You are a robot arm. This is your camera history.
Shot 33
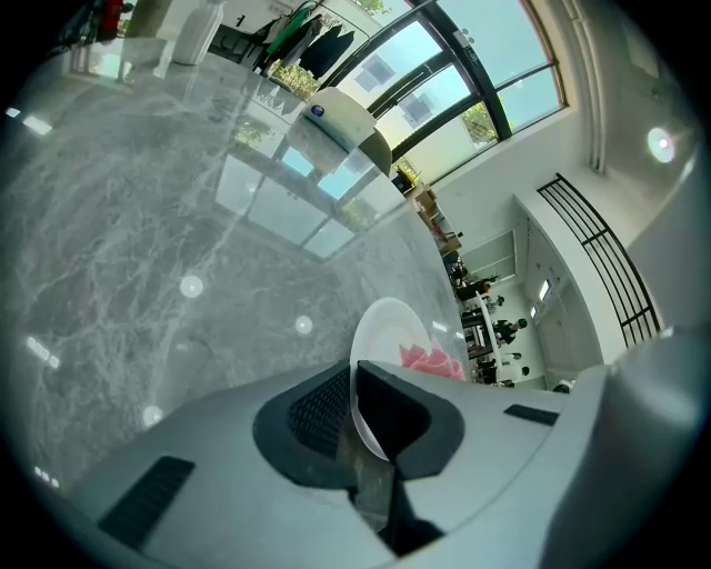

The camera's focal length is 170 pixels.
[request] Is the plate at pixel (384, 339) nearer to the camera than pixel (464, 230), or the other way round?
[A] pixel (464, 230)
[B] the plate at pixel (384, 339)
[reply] [B]
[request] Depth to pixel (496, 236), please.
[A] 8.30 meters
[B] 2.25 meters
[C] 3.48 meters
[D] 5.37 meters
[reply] [C]
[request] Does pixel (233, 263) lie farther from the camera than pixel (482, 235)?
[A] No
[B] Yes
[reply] [A]
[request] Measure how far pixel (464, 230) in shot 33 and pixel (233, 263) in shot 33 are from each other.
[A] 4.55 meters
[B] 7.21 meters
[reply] [A]
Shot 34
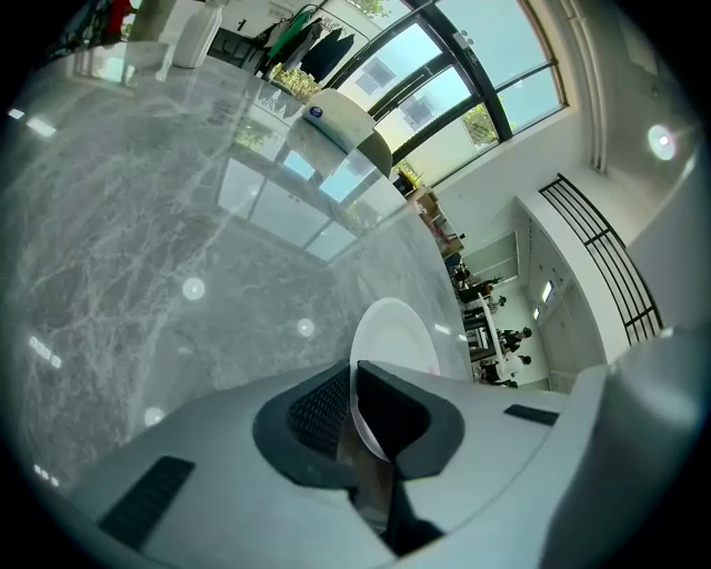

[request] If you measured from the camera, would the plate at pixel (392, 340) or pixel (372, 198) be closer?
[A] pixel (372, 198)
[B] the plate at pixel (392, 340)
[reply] [B]
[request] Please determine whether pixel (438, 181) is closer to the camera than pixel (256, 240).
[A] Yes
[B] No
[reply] [B]
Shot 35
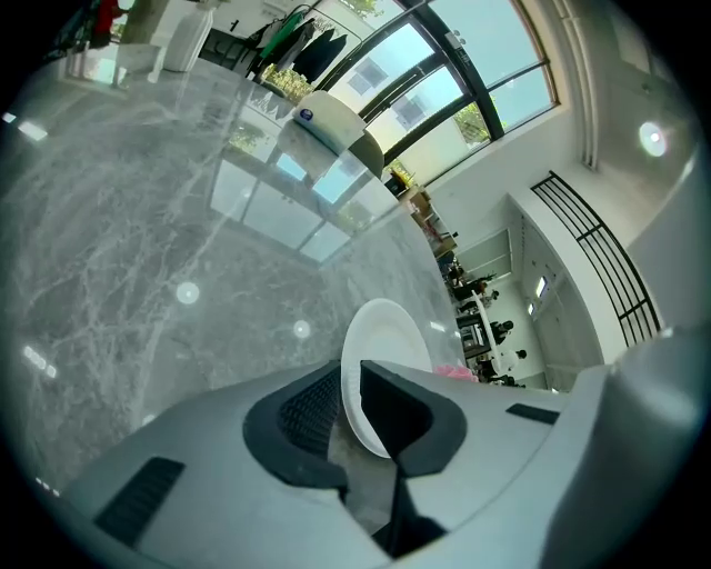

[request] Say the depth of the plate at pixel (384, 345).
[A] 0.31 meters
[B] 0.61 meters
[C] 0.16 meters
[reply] [C]
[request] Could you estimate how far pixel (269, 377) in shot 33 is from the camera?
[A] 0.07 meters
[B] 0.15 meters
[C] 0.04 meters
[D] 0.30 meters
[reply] [A]
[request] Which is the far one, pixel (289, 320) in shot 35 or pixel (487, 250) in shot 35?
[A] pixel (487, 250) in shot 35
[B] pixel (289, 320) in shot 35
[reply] [A]
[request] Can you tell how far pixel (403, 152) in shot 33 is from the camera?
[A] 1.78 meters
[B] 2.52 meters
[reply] [B]
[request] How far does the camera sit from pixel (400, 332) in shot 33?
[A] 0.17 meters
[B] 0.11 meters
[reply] [A]
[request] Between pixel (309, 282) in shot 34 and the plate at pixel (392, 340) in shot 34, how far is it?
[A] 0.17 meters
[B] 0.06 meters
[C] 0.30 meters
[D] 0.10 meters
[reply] [D]
